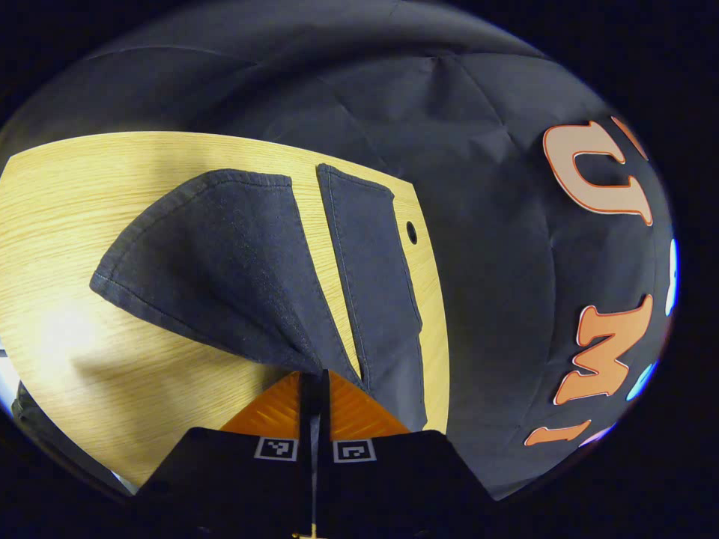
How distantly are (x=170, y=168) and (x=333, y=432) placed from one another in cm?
23.7

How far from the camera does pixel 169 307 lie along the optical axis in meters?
0.120

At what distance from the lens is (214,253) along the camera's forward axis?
154mm

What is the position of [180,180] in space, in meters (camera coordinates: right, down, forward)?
(-0.145, -0.089, 0.147)

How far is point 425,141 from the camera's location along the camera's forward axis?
60.2 cm

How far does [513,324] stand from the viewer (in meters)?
0.594

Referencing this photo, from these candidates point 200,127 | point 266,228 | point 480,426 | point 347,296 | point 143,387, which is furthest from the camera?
point 480,426

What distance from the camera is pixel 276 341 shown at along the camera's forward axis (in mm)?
179

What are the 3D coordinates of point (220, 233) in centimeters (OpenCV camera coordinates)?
(-10.6, -3.2, 16.1)

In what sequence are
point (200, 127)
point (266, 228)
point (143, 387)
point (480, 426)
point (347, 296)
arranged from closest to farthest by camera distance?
point (143, 387) → point (266, 228) → point (347, 296) → point (200, 127) → point (480, 426)

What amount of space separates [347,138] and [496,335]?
81.5 cm

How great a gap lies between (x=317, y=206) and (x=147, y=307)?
0.235 m

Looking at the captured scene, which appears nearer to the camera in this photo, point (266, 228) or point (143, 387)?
point (143, 387)

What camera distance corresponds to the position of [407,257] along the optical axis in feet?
1.700

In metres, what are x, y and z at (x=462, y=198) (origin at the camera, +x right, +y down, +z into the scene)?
(0.311, -0.233, 0.637)

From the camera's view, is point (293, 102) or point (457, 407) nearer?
point (293, 102)

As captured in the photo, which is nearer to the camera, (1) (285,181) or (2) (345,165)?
(1) (285,181)

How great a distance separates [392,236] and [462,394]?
74.4cm

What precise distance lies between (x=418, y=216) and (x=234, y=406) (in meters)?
0.666

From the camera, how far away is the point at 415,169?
66.9 centimetres

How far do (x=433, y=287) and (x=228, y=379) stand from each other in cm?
59.8

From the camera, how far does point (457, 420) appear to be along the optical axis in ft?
2.520

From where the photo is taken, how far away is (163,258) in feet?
0.399
